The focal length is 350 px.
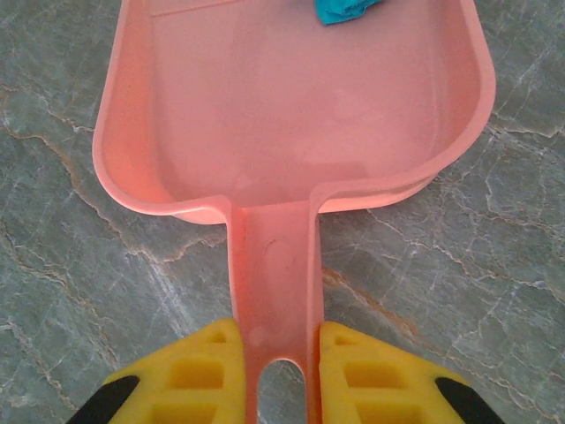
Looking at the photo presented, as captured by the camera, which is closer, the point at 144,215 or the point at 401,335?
the point at 401,335

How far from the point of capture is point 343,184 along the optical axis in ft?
0.316

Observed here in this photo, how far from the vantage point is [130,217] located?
151 mm

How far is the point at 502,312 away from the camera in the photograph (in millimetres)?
123

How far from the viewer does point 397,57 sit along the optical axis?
0.464 ft

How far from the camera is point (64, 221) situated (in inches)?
6.13

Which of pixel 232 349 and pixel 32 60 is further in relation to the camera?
pixel 32 60

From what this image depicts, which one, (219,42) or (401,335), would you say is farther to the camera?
(219,42)

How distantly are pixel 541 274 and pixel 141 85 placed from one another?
177 millimetres

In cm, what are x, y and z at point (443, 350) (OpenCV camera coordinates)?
(5.7, 5.1, 12.4)

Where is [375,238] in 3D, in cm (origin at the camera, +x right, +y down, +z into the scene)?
(3.5, 1.1, 13.5)

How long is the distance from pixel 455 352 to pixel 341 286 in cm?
4.6

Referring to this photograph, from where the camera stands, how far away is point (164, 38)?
0.163 meters

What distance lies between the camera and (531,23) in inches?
5.58

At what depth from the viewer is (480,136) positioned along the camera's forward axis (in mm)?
136

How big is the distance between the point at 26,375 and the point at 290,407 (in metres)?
0.113

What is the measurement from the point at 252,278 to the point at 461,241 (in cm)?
8.3
